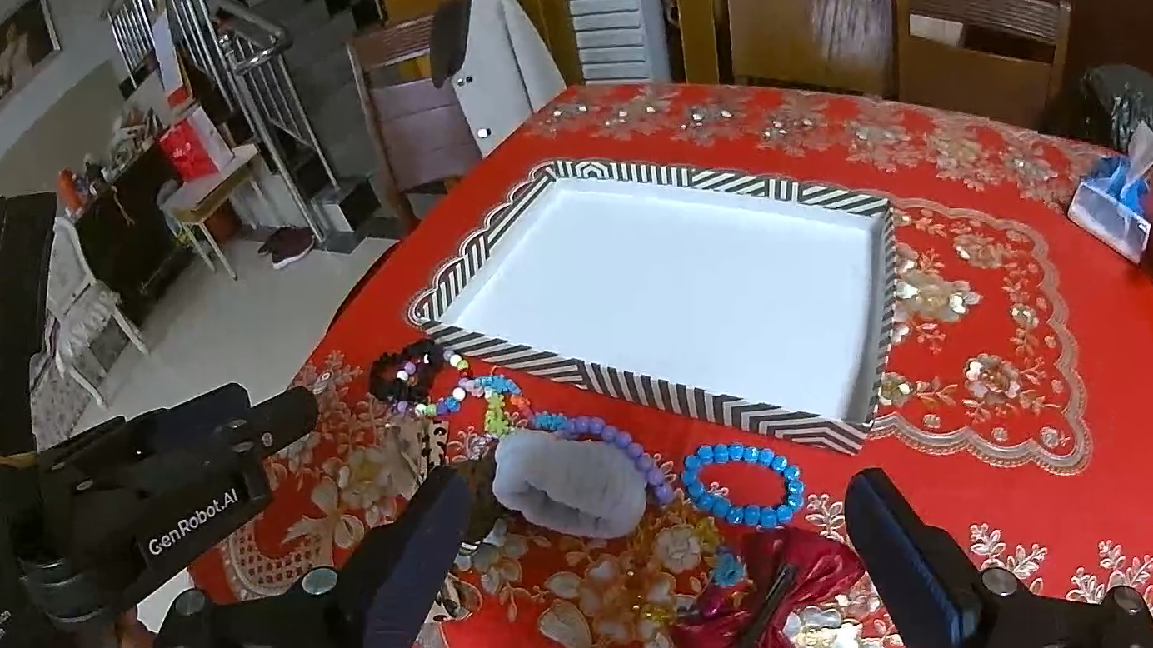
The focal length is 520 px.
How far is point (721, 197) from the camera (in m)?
0.456
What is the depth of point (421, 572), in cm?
8.6
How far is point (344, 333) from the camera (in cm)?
42.5
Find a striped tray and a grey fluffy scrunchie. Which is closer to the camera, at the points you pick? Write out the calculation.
Striped tray: pixel (492, 241), depth ≈ 43.6 cm
Grey fluffy scrunchie: pixel (581, 490), depth ≈ 25.2 cm
Depths: 25.2 < 43.6
Closer: grey fluffy scrunchie
